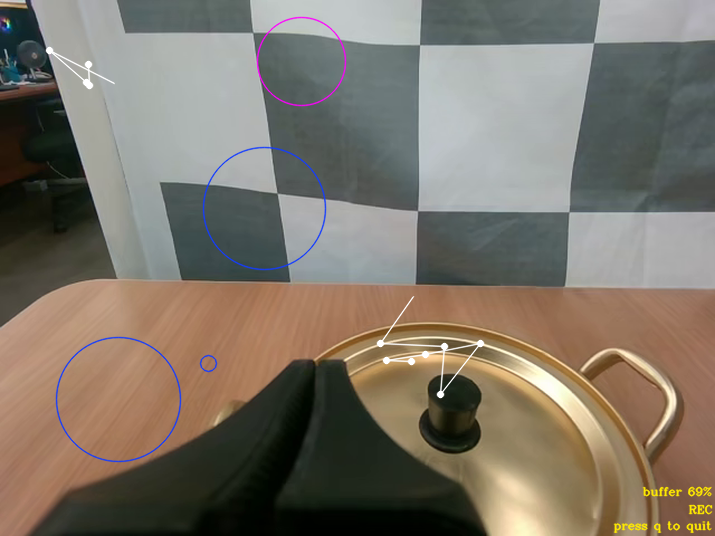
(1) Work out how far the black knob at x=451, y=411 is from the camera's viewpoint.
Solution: 18.2 centimetres
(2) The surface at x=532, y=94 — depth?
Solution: 40.5 centimetres
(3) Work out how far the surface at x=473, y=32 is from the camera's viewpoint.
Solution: 39.3 centimetres
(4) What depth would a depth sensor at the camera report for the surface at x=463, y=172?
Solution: 43.0 centimetres
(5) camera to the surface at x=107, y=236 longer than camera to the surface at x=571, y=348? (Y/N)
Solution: Y
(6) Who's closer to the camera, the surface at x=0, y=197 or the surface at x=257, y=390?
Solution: the surface at x=257, y=390
